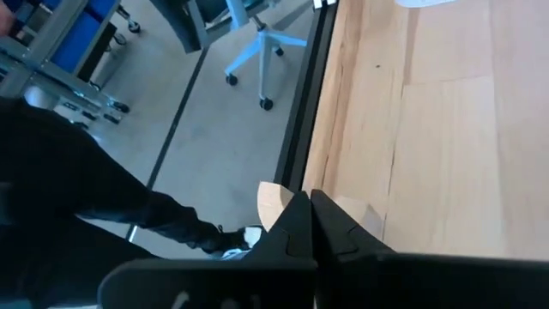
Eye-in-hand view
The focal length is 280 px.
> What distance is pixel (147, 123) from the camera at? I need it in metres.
1.56 m
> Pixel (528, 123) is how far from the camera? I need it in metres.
0.12 m
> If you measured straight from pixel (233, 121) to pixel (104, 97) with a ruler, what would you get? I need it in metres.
0.98 m
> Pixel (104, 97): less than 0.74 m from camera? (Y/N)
N
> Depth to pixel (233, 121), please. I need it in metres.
1.21 m
